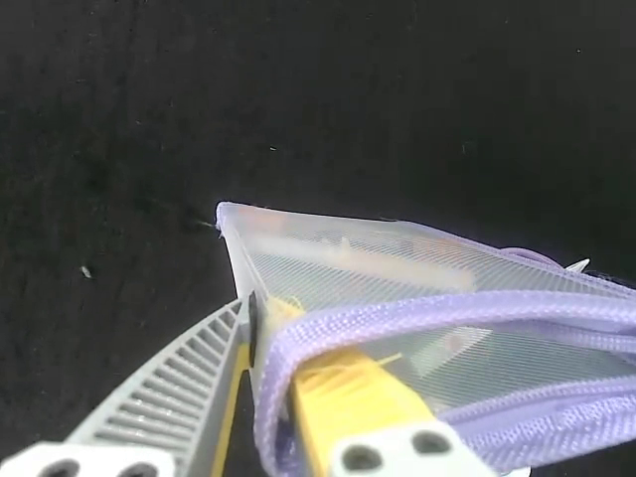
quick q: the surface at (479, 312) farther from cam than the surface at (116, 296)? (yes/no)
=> no
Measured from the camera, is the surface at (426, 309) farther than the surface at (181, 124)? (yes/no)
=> no
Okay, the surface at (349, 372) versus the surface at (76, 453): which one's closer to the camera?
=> the surface at (76, 453)
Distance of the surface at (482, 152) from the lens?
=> ~31.7 cm
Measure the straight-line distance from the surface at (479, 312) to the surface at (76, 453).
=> ~9.4 cm
